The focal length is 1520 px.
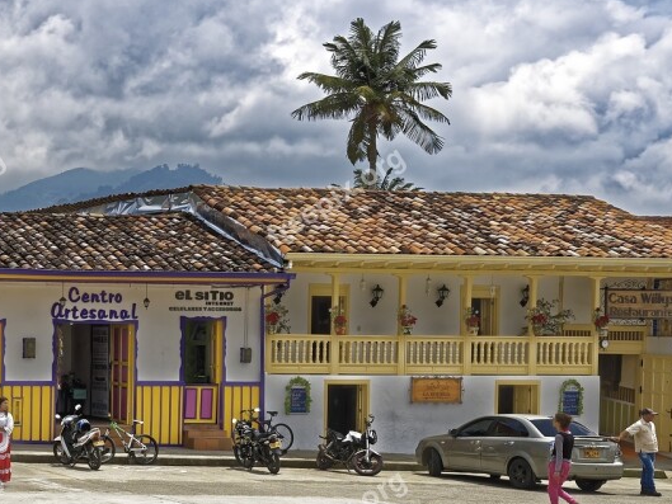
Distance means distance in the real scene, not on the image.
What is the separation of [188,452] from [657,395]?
38.9 ft

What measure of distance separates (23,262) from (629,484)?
1233 cm

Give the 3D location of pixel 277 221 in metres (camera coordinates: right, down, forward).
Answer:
(-1.26, -0.66, 32.72)

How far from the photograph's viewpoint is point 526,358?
33.1 m

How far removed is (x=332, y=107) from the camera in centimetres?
5252

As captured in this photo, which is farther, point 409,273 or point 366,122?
point 366,122

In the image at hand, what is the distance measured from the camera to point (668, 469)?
107 feet

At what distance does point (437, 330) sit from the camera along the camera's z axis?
33.5 m

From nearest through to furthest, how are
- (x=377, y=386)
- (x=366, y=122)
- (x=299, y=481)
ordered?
1. (x=299, y=481)
2. (x=377, y=386)
3. (x=366, y=122)

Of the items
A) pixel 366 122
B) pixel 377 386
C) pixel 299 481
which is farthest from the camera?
pixel 366 122

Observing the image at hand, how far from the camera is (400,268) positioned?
3201 centimetres

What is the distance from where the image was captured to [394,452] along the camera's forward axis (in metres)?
32.0

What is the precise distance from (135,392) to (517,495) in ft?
30.4

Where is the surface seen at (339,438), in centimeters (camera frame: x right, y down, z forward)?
(7, 344, 2792)

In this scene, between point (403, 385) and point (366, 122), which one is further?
point (366, 122)

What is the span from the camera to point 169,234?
3234cm

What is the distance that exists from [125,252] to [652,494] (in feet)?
37.8

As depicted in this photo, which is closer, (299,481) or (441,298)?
(299,481)

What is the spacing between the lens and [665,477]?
31.2 metres

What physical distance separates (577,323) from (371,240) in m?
5.71

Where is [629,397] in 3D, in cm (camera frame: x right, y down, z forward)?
(702, 350, 3612)

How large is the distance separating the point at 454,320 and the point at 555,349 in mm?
2336

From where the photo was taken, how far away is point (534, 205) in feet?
122
